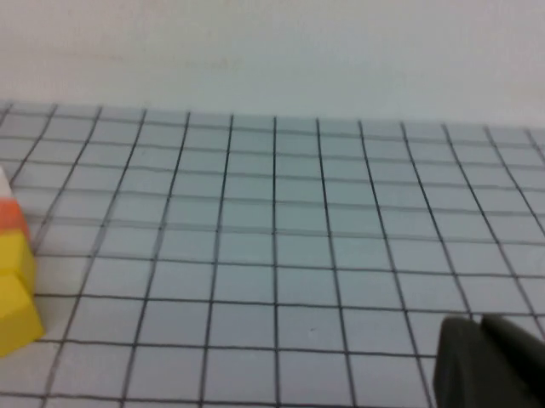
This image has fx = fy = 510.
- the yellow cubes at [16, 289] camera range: 35 centimeters
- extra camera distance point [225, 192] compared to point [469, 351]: 41 centimeters
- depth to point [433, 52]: 56 centimeters
